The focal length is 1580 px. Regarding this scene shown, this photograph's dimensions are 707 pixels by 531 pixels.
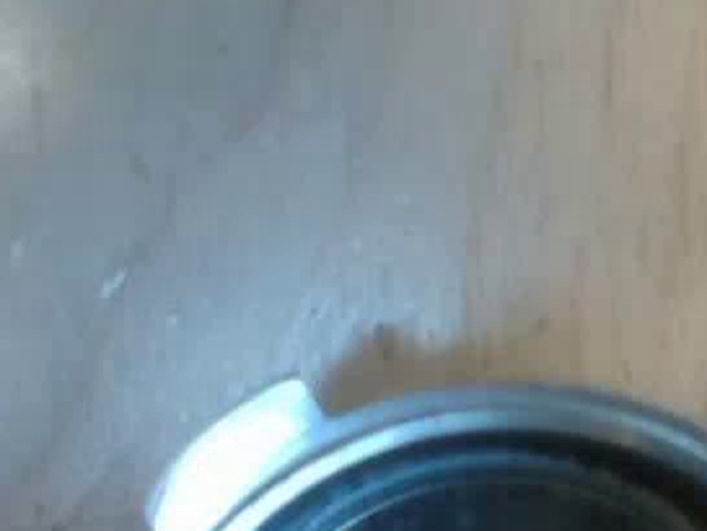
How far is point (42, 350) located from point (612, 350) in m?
0.051

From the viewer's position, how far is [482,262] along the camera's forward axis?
14.1 centimetres

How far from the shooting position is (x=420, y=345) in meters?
0.142

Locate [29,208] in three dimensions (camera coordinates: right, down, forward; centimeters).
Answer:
(-2.9, -0.5, 14.5)

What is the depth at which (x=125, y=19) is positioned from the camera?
145 millimetres

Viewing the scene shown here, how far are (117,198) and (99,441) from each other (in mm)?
22

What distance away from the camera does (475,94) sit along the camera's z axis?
141 mm

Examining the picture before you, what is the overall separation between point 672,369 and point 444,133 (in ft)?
0.096

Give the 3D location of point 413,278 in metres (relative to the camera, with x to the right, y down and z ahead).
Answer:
(0.005, 0.001, 0.142)

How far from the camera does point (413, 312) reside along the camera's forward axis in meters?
0.142

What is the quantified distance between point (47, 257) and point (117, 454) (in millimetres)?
19

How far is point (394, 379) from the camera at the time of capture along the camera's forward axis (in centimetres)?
14.2

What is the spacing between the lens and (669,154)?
0.458 feet

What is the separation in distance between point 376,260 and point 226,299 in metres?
0.014

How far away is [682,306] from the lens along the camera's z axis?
0.458 ft

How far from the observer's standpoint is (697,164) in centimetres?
13.9

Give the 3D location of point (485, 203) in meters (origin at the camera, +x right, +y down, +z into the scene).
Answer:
(0.012, -0.006, 0.141)
